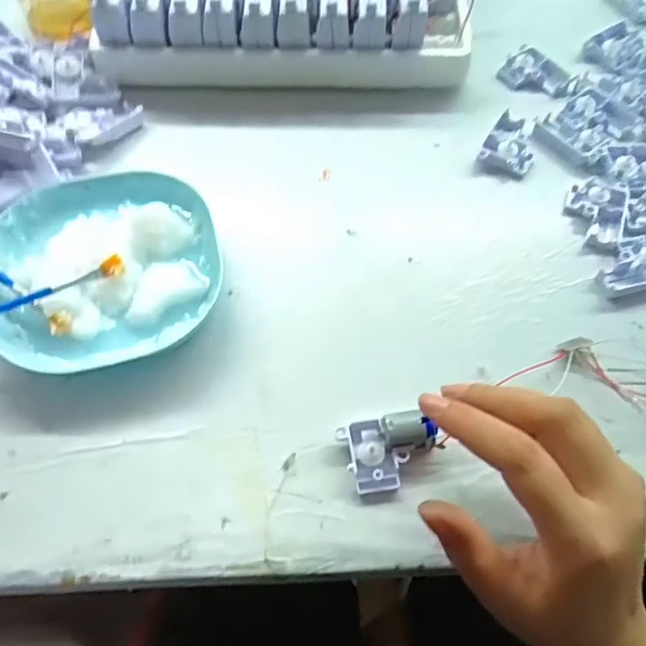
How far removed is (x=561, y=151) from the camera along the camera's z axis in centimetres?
39.9

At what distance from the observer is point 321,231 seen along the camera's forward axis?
366mm

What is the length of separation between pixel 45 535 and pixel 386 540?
167 mm

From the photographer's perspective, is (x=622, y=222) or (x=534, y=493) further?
(x=622, y=222)

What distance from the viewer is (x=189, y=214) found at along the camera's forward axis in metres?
0.361

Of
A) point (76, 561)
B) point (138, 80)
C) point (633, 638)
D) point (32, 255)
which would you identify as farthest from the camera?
point (138, 80)

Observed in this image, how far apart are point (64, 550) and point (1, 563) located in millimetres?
29

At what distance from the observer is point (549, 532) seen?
21.0cm

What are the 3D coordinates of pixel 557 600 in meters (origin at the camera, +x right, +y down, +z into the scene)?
(0.089, 0.106, 0.215)

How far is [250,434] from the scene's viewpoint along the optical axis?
0.989 ft

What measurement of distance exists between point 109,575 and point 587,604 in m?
0.210

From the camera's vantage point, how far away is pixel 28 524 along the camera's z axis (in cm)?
27.9

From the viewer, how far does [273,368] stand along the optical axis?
1.051ft

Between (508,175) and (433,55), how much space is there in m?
0.104

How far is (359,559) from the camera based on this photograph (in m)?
0.273

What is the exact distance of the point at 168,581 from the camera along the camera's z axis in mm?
267

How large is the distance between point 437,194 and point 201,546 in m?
0.265

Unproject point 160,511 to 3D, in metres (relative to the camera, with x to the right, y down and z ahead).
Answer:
(-0.081, 0.094, 0.281)

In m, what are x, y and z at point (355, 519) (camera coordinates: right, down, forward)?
(0.016, 0.098, 0.282)

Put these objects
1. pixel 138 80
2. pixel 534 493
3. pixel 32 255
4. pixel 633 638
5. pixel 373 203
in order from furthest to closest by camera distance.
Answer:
pixel 138 80 > pixel 373 203 > pixel 32 255 > pixel 633 638 > pixel 534 493

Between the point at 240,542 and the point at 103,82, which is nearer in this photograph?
the point at 240,542

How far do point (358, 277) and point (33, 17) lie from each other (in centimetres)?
34.9

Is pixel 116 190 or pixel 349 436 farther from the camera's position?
pixel 116 190
